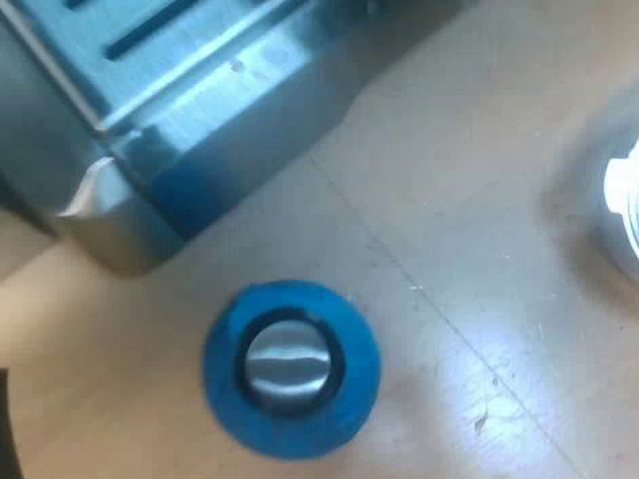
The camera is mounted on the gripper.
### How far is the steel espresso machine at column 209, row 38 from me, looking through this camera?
roughly 19.3 centimeters

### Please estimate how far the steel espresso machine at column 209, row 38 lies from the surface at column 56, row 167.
roughly 4.7 centimeters

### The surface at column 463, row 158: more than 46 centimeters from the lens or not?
no

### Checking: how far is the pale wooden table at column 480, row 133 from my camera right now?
roughly 25.2 centimeters

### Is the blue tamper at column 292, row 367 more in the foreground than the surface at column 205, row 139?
no

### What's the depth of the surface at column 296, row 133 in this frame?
roughly 22.3 centimeters

